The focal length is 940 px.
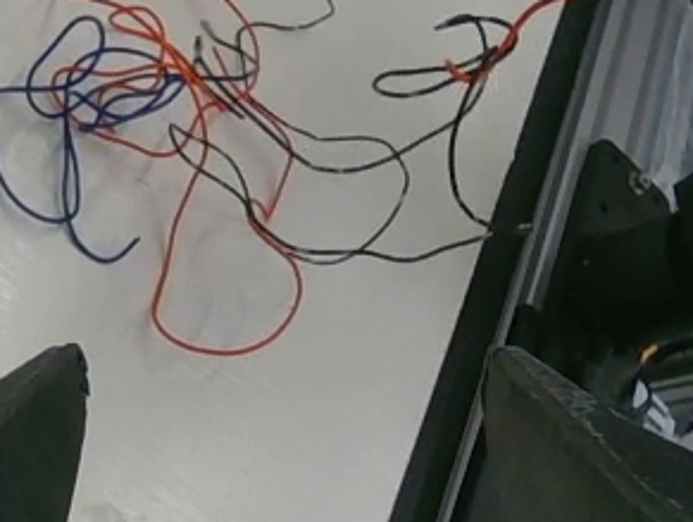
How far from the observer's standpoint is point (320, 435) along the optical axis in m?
0.395

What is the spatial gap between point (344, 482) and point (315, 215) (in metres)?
0.119

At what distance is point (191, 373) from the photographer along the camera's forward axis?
364mm

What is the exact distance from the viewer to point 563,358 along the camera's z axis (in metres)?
0.495

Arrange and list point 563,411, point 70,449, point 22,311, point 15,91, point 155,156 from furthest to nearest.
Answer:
1. point 155,156
2. point 15,91
3. point 22,311
4. point 70,449
5. point 563,411

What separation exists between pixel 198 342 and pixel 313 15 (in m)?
0.184

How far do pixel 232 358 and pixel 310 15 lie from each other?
0.603 ft

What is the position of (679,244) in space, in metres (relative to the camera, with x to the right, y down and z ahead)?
(0.162, -0.008, 0.465)

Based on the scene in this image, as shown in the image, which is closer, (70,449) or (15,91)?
(70,449)

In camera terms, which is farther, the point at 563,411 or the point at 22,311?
the point at 22,311

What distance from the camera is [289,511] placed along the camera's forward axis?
37.5 cm

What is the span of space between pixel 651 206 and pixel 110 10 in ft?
1.154

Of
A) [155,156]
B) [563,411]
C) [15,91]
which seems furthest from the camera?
[155,156]

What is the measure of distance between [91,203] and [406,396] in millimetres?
168

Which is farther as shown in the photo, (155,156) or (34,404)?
(155,156)

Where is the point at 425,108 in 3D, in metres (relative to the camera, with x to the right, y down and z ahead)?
(0.041, -0.080, 0.495)

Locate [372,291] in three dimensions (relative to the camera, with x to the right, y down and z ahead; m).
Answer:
(0.011, 0.014, 0.435)

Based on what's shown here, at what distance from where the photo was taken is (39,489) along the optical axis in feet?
0.401

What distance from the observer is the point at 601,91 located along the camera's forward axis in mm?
603

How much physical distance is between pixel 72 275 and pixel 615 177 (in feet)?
1.143

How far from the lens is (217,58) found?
41.8 centimetres

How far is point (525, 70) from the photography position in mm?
561

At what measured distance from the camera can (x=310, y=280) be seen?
415mm
